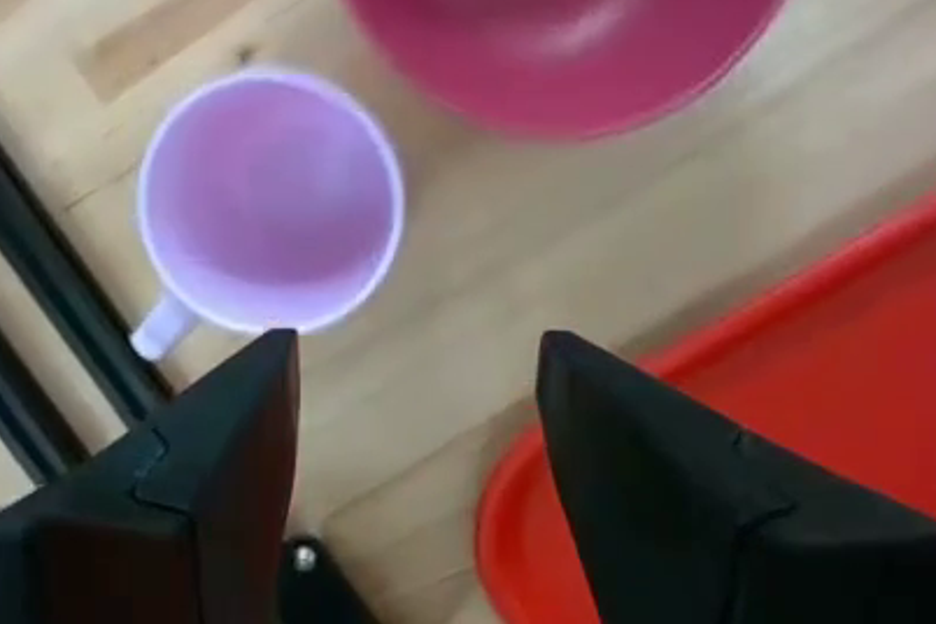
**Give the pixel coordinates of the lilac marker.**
No lilac marker in view.

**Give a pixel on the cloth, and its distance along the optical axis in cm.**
Not in this picture.

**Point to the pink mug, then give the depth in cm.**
<268, 201>, 31.9 cm

